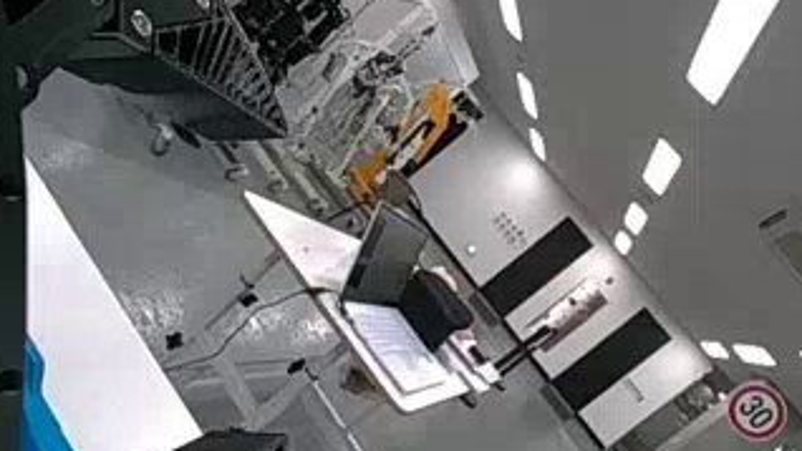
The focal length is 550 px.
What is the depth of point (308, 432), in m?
2.224
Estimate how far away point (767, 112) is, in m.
3.191
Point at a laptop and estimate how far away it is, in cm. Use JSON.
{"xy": [392, 240], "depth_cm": 129.0}
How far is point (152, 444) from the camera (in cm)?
40.2
